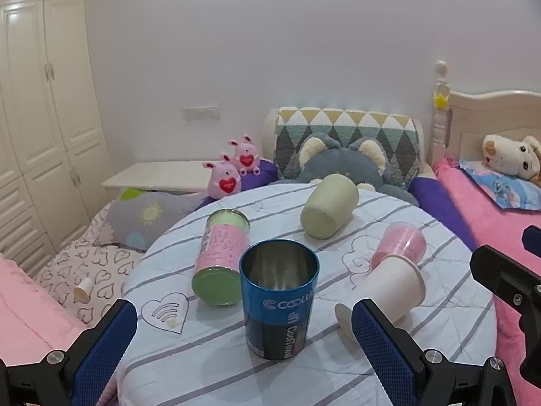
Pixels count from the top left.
Input: If you ran np.fliplr on the photo, which side would the white paper cup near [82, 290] appear on, left or right?
Output: right
Input: If this photo were placed immediately to the left of another photo, would the white paper cup be closer to the join than to this photo's outer edge?
Output: no
